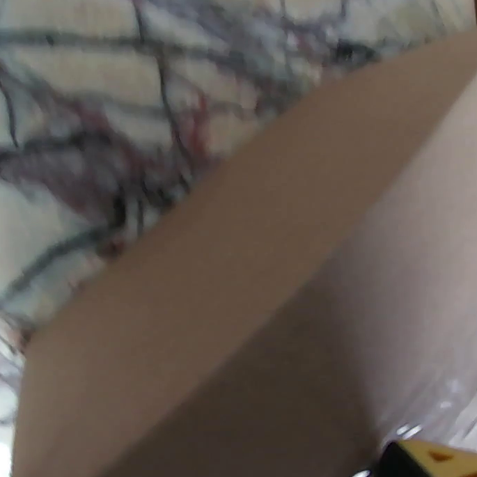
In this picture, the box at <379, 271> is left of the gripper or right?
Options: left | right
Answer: right
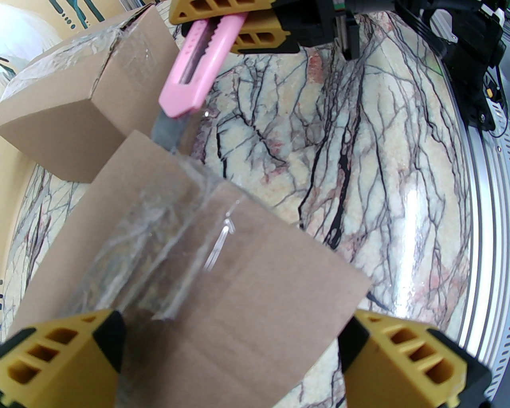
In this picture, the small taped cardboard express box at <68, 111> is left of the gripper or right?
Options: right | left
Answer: left
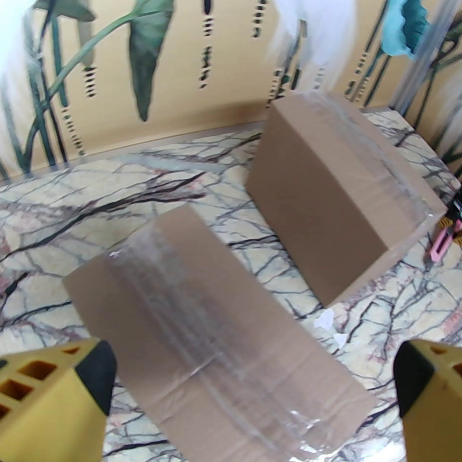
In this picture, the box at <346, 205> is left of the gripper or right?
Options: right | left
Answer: right
